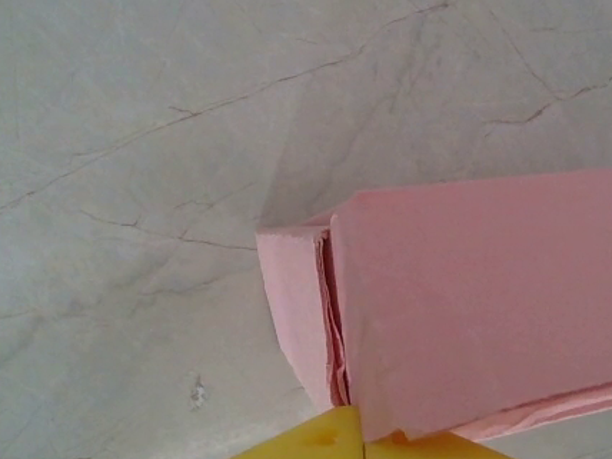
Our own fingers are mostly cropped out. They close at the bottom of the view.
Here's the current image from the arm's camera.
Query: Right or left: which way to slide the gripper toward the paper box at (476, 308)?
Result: The paper box at (476, 308)? right.
